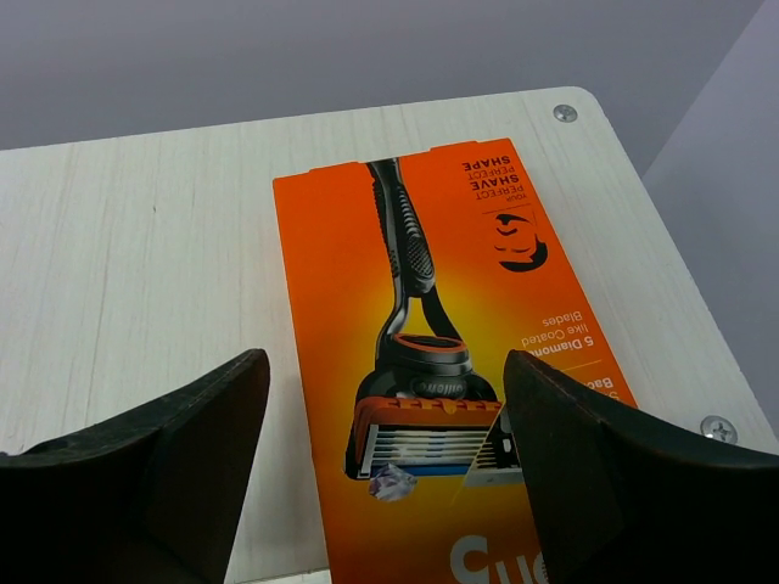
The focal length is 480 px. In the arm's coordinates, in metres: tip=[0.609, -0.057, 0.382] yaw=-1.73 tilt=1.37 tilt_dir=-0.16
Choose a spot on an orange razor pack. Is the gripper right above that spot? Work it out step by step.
Orange razor pack: at (431, 419)
Going straight down, the gripper lands at: (378, 355)
Error right in the image ≈ 0.016 m
Error up in the image ≈ -0.021 m
Image right, in the arm's axes = (cos(yaw), sin(yaw)) = (cos(-1.73), sin(-1.73)) = (-0.159, -0.987)
Image up, in the arm's axes = (-sin(yaw), cos(yaw)) = (0.987, -0.159)
Move = error right × image right + error up × image up = 0.016 × (-0.159, -0.987) + (-0.021) × (0.987, -0.159) = (-0.023, -0.012) m
New position = tip + move = (0.609, -0.057) + (-0.023, -0.012) = (0.586, -0.069) m
Distance to move = √((-0.023)² + (-0.012)²) = 0.026 m
Lined up (within 0.02 m)? 0.026 ≥ 0.02, so no
